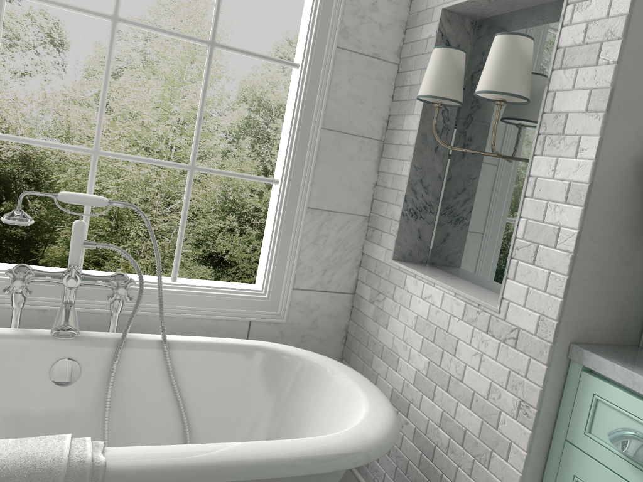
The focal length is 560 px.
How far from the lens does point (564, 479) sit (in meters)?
1.59

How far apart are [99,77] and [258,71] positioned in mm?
2004

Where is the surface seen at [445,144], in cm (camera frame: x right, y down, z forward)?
(49, -29, 221)

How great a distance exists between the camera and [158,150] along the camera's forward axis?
7.16 meters

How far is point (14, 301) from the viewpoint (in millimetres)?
1979

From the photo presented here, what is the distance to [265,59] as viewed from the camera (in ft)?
7.87

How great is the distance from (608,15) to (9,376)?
2206 mm

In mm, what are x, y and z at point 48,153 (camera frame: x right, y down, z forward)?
(-3281, -770, 6675)

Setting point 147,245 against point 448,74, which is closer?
point 448,74

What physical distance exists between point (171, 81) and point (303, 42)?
5075 mm

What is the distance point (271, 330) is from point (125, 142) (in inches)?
203

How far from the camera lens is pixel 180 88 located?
7.14 metres

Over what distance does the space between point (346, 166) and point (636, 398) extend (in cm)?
153

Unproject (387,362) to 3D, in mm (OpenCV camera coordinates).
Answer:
(280, 618, 2374)

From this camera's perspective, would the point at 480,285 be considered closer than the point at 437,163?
Yes

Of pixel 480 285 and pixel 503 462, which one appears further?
pixel 480 285

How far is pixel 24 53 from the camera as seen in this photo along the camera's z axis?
21.1 ft

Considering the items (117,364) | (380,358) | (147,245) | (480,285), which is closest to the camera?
(117,364)

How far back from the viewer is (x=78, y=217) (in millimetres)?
6915

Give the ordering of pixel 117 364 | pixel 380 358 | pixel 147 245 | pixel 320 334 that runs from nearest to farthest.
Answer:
pixel 117 364 → pixel 380 358 → pixel 320 334 → pixel 147 245

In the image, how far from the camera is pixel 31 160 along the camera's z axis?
662 centimetres

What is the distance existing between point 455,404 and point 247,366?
0.82m

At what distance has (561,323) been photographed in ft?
5.25
